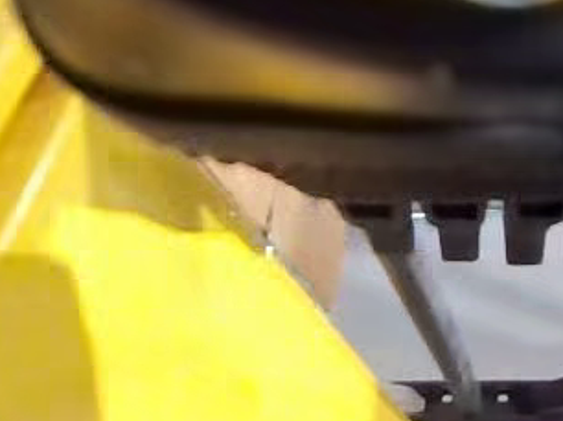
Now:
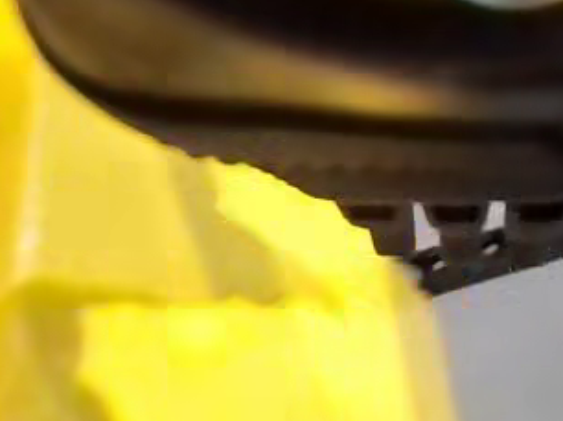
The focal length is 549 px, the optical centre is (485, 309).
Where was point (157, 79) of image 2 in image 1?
on the gripper
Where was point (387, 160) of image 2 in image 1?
on the gripper
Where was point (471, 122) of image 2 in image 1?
on the gripper
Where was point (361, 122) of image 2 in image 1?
on the gripper
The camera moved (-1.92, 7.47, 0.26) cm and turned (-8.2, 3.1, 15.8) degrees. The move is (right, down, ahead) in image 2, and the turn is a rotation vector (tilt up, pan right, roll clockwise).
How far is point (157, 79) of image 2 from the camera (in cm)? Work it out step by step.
Same point in image 1: it moves with the camera, so can't triangulate
Estimated depth ≈ 4.9 cm
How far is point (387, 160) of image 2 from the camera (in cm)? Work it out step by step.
Same point in image 1: it moves with the camera, so can't triangulate
Estimated depth ≈ 6.0 cm
